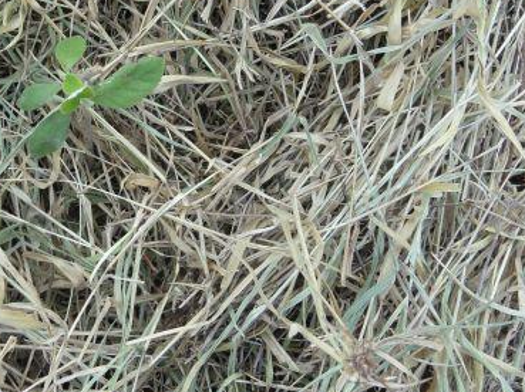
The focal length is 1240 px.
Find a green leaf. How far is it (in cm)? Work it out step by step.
Position in the image: (130, 84)
Edge pixels: (96, 102), (164, 63)
Span in pixels = √((164 - 96)² + (102 - 63)²) = 78 px
Physical span ≈ 3.7 cm
Distance = focal length · physical span / span in pixels = 1240 · 3.7 / 78 = 58.8 cm
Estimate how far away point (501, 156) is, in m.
0.62
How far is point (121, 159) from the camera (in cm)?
62.1
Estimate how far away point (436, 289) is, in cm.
60.3
